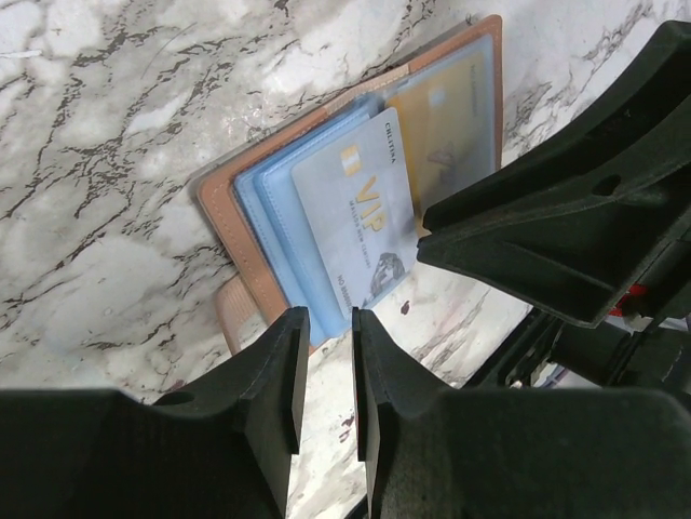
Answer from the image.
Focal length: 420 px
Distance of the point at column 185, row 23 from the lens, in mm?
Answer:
The camera is 122 mm from the point at column 185, row 23.
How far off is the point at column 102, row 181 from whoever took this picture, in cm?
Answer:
Looks like 12.4 cm.
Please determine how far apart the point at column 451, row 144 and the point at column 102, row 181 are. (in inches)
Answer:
Looks like 6.1 in.
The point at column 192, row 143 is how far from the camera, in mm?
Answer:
It's 137 mm away.
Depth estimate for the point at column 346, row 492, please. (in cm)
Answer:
The depth is 29.6 cm.
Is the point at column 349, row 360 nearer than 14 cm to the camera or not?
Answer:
Nope.
